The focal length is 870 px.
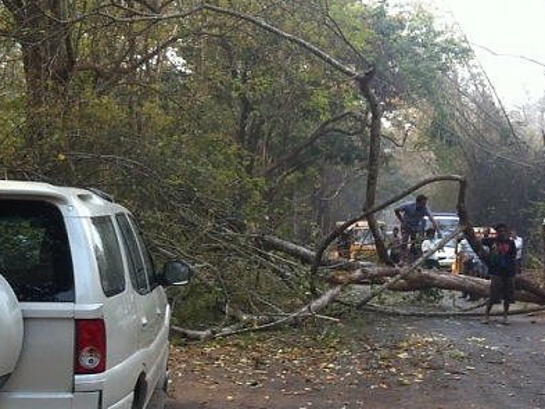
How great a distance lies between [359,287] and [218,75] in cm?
775

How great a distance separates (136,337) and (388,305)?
10468 millimetres

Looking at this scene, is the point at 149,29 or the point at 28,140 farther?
the point at 149,29

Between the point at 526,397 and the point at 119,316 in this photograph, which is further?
the point at 526,397

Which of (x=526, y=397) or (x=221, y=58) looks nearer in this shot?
(x=526, y=397)

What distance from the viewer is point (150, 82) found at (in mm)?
16621

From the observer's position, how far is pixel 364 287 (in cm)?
1495

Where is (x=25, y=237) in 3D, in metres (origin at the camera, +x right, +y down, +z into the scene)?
(-1.39, 0.19, 4.84)

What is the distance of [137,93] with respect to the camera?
14787mm

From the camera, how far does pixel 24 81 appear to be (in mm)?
13453

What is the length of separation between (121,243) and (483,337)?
813cm

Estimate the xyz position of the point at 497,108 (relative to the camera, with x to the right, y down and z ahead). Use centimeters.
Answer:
(760, -325, 3004)

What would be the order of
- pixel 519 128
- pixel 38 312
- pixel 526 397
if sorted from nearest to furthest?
1. pixel 38 312
2. pixel 526 397
3. pixel 519 128

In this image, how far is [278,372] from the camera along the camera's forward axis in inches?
387

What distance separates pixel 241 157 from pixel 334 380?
9.55 meters

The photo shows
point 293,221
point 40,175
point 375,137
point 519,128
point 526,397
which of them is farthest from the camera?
point 519,128

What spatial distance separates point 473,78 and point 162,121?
18.0 m

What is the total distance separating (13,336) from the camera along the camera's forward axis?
14.2 feet

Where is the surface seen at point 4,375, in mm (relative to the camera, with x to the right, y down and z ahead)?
(-1339, 853, 4315)

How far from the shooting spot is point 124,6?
14.1m

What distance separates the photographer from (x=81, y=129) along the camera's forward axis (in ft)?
38.6

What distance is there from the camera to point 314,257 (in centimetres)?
1381

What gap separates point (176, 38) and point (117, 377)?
1048cm
